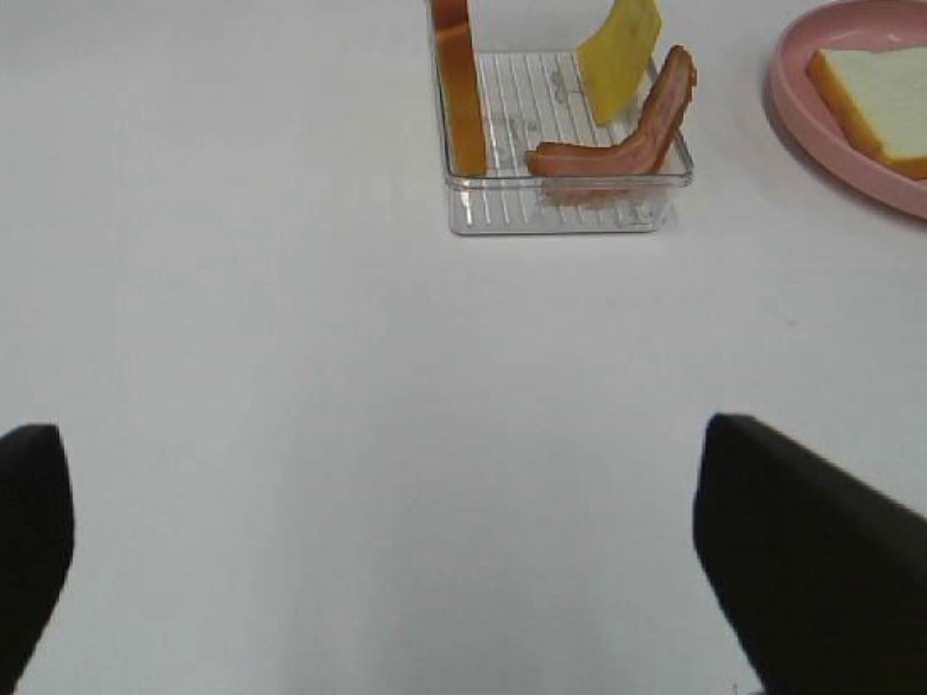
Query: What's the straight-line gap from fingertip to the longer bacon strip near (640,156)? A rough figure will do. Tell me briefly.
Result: The separation between the fingertips and the longer bacon strip near (640,156) measures 41 cm.
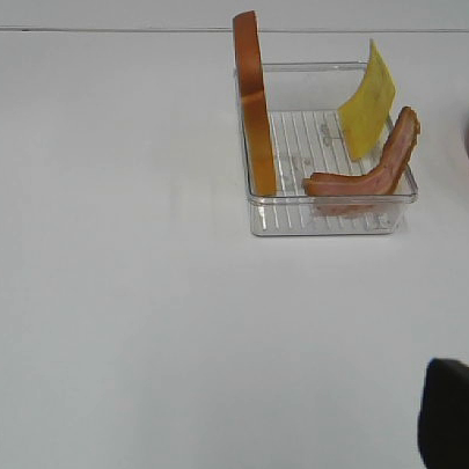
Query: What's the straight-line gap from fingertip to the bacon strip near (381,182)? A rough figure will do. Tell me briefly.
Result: The separation between the fingertips and the bacon strip near (381,182) measures 42 cm.
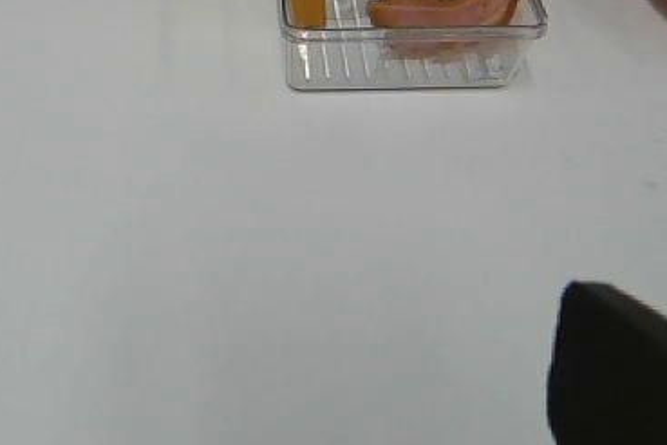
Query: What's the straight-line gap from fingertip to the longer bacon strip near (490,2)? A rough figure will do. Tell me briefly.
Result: The separation between the fingertips and the longer bacon strip near (490,2) measures 41 cm.
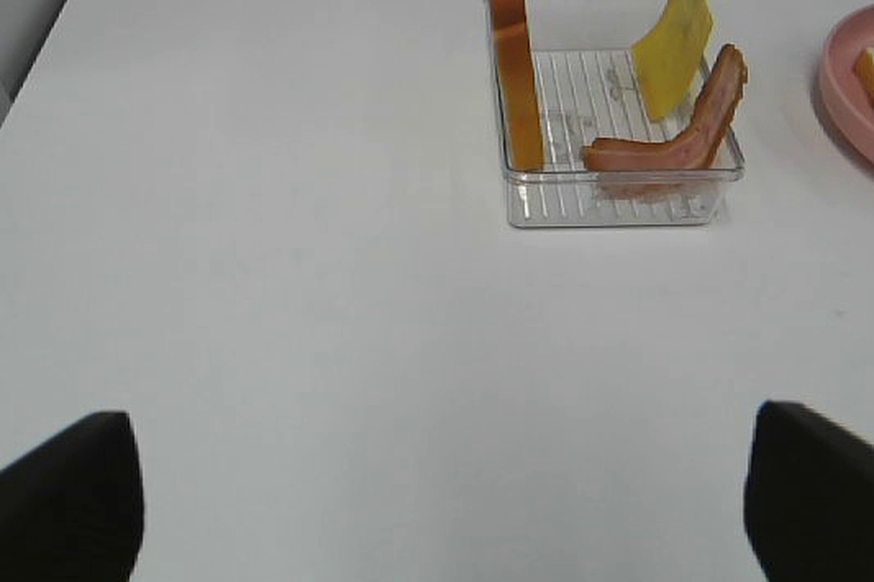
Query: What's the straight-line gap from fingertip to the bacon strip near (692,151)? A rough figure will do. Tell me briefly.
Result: The separation between the fingertips and the bacon strip near (692,151) measures 41 cm.
